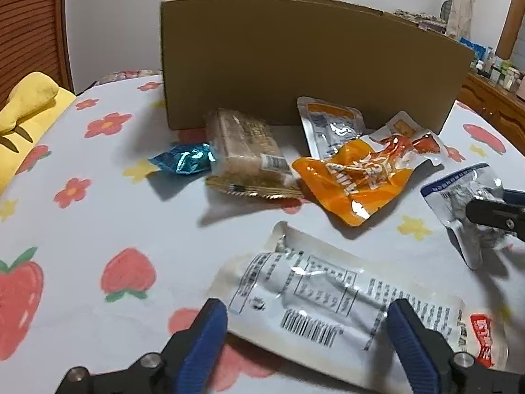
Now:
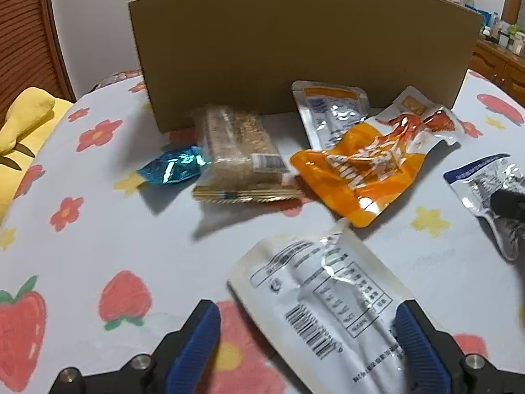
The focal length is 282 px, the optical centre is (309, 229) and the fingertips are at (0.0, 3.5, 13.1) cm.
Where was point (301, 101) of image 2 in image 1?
[304, 114]
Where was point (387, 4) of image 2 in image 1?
[387, 35]
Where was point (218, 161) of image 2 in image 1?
[230, 156]
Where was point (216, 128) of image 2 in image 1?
[229, 129]
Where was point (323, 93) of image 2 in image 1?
[324, 110]
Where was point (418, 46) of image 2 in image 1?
[413, 75]
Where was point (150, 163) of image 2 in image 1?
[162, 155]
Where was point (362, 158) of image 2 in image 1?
[357, 168]
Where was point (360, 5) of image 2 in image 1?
[365, 34]
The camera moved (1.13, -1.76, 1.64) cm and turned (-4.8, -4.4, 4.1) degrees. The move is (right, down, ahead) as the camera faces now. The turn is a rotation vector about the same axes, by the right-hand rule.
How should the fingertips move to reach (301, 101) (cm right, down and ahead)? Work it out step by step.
In image 1: (304, 114)
Lens distortion: too large to triangulate
Estimated depth ≈ 20.2 cm
Right of the camera ≈ -0.6 cm
Down from the camera ≈ -9.9 cm
Offset = (right, down, depth) - fingertips = (-0.6, -9.9, 20.2) - (0.0, 3.5, 13.1) = (-0.6, -13.4, 7.1) cm
Is that point where the fingertips would close? no
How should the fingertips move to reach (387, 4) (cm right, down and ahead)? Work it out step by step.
In image 1: (387, 35)
Lens distortion: too large to triangulate
Estimated depth ≈ 16.0 cm
Right of the camera ≈ 6.1 cm
Down from the camera ≈ -17.4 cm
Offset = (right, down, depth) - fingertips = (6.1, -17.4, 16.0) - (0.0, 3.5, 13.1) = (6.1, -20.9, 2.9) cm
Is that point where the fingertips would close? no
